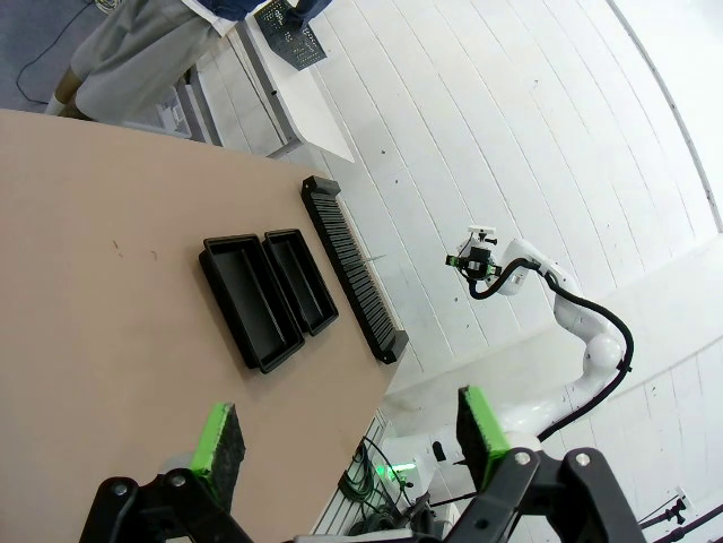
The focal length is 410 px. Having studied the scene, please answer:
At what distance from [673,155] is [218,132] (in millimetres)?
2656

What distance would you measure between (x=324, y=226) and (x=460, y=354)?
141.2cm

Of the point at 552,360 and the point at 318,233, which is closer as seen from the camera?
the point at 318,233

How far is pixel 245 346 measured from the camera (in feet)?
1.697

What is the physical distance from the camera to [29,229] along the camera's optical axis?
0.941 ft

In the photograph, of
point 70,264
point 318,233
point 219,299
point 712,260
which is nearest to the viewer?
point 70,264

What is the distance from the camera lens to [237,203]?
666 mm

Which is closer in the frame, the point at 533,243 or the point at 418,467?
the point at 418,467

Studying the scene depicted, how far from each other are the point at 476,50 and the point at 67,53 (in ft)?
6.938

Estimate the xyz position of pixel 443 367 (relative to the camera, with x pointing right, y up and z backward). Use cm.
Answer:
(44.8, -48.5, -213.4)

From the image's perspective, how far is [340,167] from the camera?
2172mm

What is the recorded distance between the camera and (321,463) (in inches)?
22.51

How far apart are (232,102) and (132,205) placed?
2.254m

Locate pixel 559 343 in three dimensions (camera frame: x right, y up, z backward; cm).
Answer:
(103.7, -34.6, -193.6)

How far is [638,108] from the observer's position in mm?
1668

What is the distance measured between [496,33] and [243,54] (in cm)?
156.1

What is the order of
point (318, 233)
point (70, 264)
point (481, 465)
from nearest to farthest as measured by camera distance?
point (481, 465), point (70, 264), point (318, 233)

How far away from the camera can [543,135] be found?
1.847m

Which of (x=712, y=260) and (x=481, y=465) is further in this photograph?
(x=712, y=260)

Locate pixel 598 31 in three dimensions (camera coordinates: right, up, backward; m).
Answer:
(1.294, 1.332, -1.668)

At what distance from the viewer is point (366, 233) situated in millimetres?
2171

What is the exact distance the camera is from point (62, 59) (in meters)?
1.385

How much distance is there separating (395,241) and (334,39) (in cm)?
123.7
